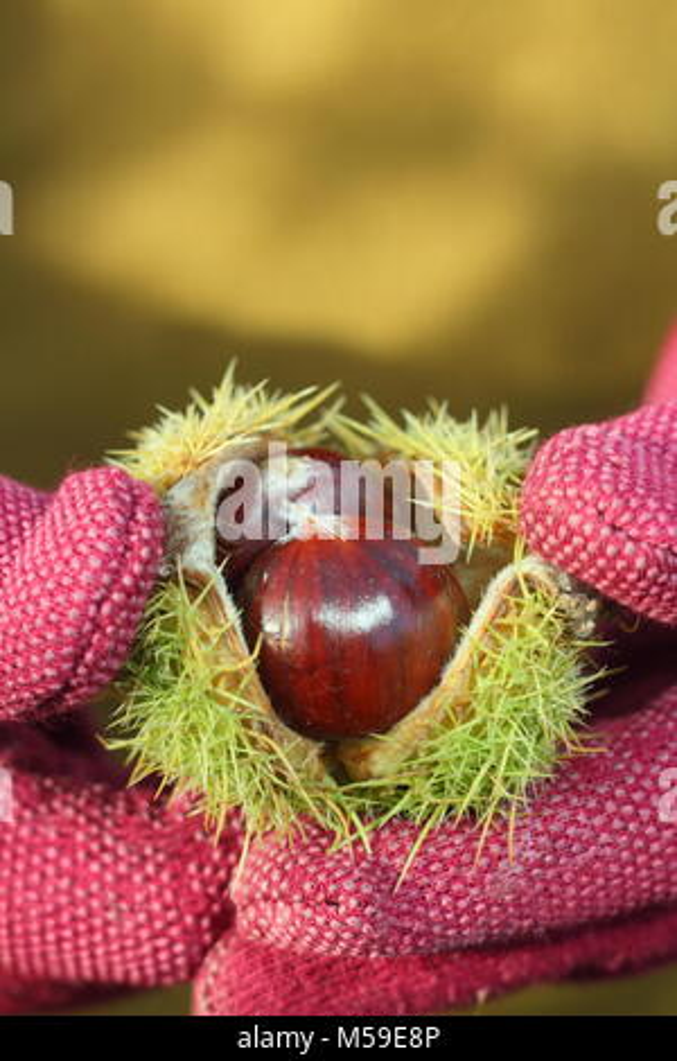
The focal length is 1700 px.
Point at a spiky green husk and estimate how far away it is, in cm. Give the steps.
Pixel: (222, 714)
Edge pixels: (118, 457), (578, 737)
Apparent size = √((578 − 118)² + (737 − 457)²) = 539 px
Physical size ≈ 6.8 cm
Depth = focal length × physical size / apparent size = 1700 × 6.8 / 539 = 21.4 cm
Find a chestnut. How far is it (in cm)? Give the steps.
Pixel: (348, 628)
Edge pixels: (244, 628), (468, 617)
Apparent size = √((468 − 244)² + (628 − 617)²) = 224 px
Physical size ≈ 2.8 cm
Depth = focal length × physical size / apparent size = 1700 × 2.8 / 224 = 21.2 cm
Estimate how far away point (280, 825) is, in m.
0.216
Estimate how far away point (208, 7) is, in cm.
28.2
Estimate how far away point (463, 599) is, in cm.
21.9
